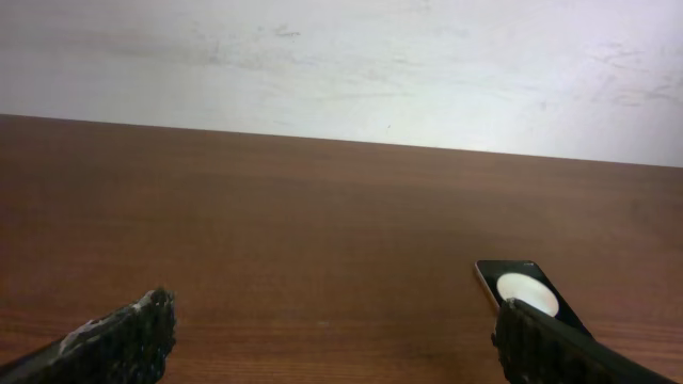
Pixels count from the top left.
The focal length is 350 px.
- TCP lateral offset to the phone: 17.8 centimeters to the right
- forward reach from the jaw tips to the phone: 20.8 centimeters
